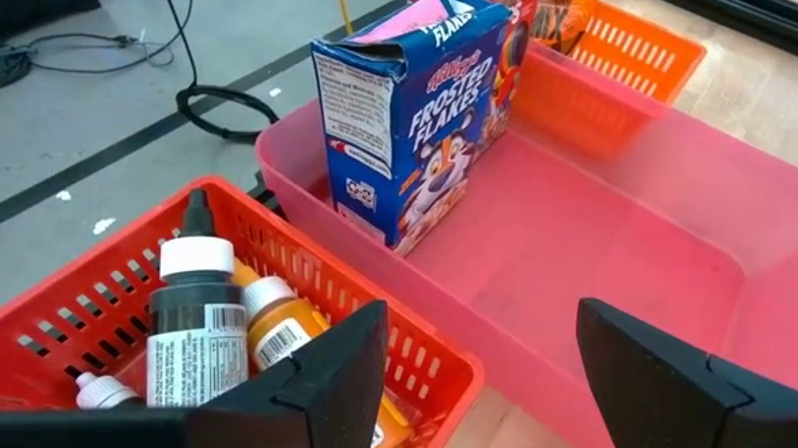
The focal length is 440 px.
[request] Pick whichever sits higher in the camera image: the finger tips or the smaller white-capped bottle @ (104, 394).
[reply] The finger tips.
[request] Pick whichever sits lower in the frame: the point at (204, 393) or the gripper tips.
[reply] The point at (204, 393).
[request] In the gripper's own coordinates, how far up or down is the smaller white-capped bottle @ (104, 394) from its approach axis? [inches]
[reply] Down 2.5 in.
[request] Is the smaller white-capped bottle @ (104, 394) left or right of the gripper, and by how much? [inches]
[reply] Left 5.7 in.
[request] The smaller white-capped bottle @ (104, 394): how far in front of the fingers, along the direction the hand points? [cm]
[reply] About 4.5 cm.
